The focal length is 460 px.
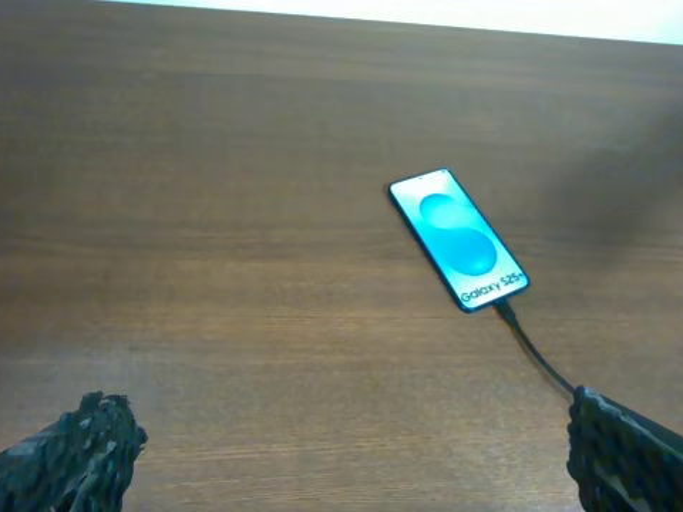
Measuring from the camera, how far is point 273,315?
393 mm

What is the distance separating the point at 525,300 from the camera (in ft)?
1.382

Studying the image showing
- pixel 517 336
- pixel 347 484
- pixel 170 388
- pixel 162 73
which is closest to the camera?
pixel 347 484

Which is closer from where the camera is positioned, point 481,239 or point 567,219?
point 481,239

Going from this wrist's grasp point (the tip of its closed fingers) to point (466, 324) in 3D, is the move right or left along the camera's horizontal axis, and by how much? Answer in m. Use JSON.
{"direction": "right", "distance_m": 0.107}

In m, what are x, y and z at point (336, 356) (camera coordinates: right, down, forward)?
(-0.004, 0.082, 0.377)

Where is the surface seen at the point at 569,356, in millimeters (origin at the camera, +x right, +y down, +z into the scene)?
(199, 87, 393)

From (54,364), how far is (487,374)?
340 millimetres

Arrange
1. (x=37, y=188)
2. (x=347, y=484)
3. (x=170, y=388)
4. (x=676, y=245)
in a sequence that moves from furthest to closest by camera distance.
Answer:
(x=676, y=245), (x=37, y=188), (x=170, y=388), (x=347, y=484)

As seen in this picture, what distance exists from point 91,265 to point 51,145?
0.162 metres

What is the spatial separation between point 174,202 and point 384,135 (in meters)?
0.241

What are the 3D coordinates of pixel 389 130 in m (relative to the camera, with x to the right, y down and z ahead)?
(0.056, -0.146, 0.534)

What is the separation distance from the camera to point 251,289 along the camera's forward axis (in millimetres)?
405

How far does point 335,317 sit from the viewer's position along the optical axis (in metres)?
0.396

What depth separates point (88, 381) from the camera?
0.350m

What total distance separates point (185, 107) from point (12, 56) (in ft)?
0.727

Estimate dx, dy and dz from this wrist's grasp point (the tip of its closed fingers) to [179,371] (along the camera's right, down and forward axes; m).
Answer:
(-0.127, 0.056, 0.265)

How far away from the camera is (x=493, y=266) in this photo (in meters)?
0.432

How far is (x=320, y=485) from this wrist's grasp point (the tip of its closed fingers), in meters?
0.262

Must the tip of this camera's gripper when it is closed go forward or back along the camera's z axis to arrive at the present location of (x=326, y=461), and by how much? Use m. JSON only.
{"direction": "forward", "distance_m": 0.237}

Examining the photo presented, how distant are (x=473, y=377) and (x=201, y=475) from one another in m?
0.219

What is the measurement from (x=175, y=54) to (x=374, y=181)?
1.013 feet

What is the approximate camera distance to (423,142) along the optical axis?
52.8 cm

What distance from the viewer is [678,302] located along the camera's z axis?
43.4 centimetres

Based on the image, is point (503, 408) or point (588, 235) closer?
point (503, 408)

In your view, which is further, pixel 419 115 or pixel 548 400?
pixel 419 115

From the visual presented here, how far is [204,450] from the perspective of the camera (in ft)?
1.085
